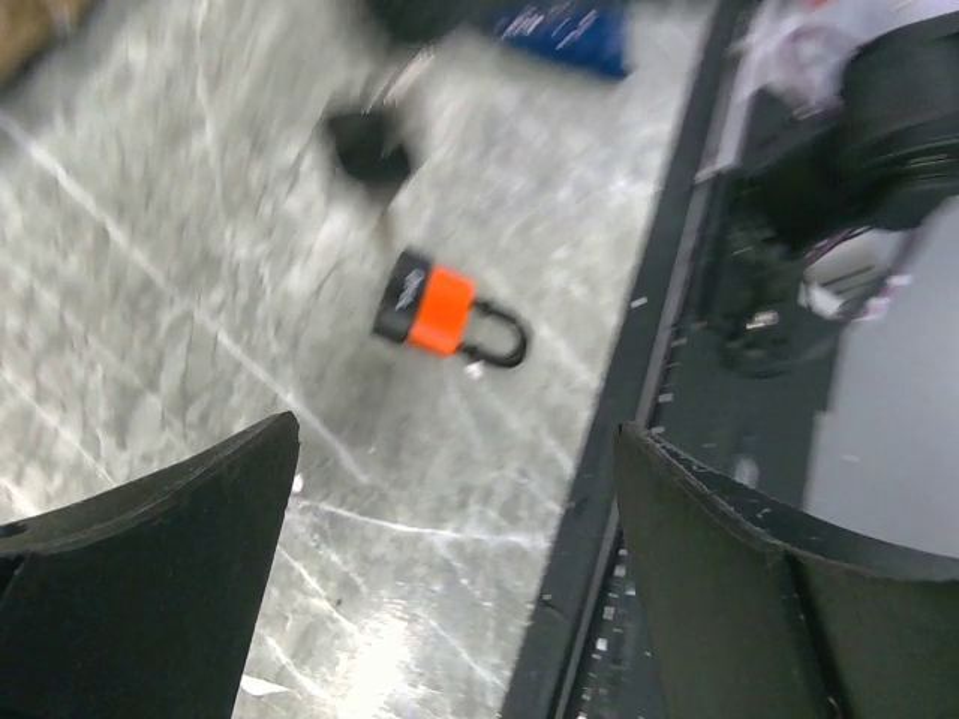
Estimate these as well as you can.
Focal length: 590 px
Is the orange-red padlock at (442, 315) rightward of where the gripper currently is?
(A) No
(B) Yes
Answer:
A
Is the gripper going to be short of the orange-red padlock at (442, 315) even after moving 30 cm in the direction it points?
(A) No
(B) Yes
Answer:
A
